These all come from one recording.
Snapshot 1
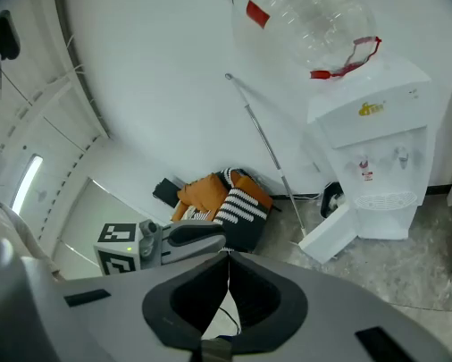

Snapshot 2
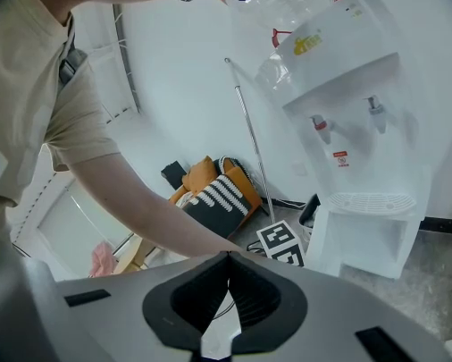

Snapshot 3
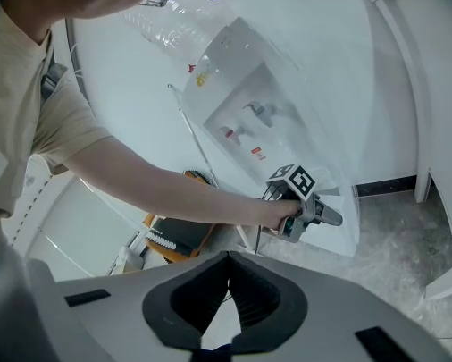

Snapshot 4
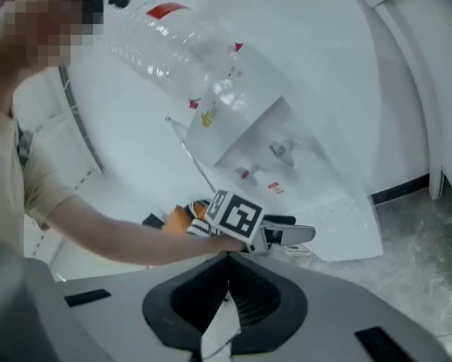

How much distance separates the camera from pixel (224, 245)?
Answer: 8.9 inches
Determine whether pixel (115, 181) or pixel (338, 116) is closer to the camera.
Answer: pixel (338, 116)
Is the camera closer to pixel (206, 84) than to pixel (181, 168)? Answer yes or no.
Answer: yes
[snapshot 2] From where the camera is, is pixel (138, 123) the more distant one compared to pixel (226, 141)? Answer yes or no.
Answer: yes
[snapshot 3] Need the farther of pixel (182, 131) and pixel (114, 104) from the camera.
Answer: pixel (114, 104)
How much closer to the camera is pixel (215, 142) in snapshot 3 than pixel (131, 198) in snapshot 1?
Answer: 86.2 inches
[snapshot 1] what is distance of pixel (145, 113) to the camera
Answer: 44.3 inches
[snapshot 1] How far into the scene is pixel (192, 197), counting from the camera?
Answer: 63.4 inches
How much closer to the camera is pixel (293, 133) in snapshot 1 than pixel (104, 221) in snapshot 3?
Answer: 72.6 inches
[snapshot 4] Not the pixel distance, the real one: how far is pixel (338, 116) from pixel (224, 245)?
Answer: 13.5 inches
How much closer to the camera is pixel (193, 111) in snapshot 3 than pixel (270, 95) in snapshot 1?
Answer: 6.6 inches
